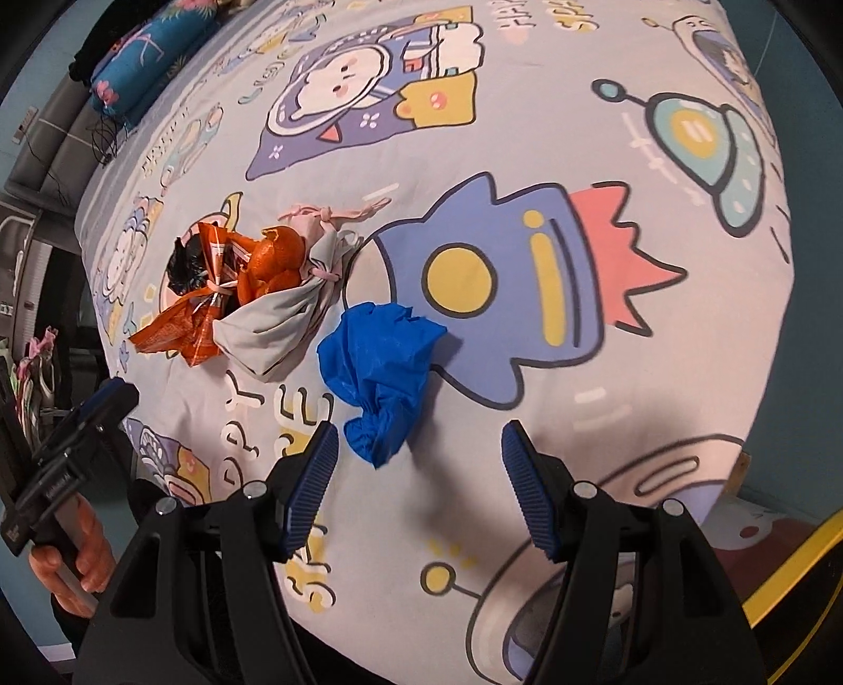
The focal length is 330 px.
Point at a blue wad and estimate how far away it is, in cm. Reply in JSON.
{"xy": [382, 368], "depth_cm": 15.7}
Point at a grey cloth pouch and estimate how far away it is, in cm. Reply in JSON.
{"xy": [285, 316], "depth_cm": 19.1}
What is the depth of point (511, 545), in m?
0.152
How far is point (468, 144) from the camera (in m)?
0.201
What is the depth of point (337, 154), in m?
0.240
